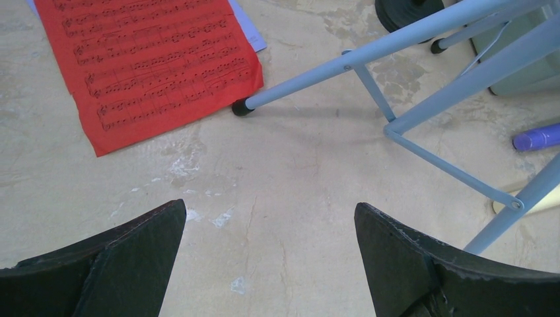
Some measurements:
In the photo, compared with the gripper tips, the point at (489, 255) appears lower.
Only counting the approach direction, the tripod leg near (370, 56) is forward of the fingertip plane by 11 centimeters.
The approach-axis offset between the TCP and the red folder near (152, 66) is 22 centimeters.
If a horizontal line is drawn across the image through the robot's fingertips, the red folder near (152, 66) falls above it.
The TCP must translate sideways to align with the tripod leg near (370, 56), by 7 centimeters right.
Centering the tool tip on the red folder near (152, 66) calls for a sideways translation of 15 centimeters left.
